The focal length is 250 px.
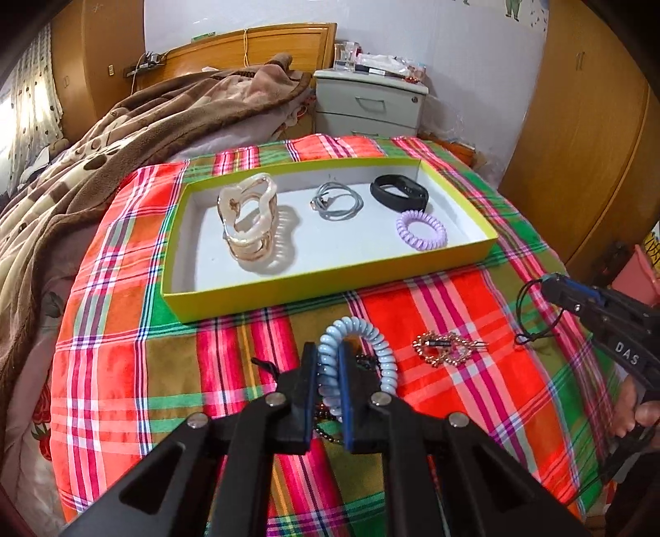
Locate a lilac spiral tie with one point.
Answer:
(420, 229)

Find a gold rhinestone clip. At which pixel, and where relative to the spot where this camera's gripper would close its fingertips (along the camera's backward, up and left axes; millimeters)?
(445, 349), offset (-33, -12, -85)

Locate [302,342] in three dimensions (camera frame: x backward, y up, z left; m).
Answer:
(-0.162, -0.038, 0.016)

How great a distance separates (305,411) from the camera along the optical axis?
72mm

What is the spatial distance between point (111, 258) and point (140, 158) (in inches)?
12.20

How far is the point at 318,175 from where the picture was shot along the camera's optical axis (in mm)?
266

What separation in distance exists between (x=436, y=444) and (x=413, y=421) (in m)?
0.011

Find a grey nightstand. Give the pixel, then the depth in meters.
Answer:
[367, 107], 0.740 meters

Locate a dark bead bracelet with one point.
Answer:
(325,431)

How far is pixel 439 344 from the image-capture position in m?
0.164

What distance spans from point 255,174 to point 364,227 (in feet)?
0.382

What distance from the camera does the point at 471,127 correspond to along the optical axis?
1.007 m

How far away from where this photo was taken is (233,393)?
0.139 metres

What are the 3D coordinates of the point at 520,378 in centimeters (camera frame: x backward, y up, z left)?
(-14.7, -7.5, -15.3)

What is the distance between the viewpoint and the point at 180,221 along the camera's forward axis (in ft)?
0.649

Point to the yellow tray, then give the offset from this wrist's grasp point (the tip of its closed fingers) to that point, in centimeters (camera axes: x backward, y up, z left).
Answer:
(331,284), offset (-4.2, 3.4, -0.3)

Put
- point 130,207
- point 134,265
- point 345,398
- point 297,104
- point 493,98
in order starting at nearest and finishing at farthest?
1. point 345,398
2. point 134,265
3. point 130,207
4. point 297,104
5. point 493,98

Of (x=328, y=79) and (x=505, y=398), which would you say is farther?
(x=328, y=79)

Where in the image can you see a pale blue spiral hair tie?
[374, 341]

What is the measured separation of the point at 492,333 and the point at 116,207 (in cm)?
46.1

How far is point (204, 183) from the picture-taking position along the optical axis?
0.231m

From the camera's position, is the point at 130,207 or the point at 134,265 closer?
the point at 134,265

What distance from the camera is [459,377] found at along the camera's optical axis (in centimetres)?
15.1
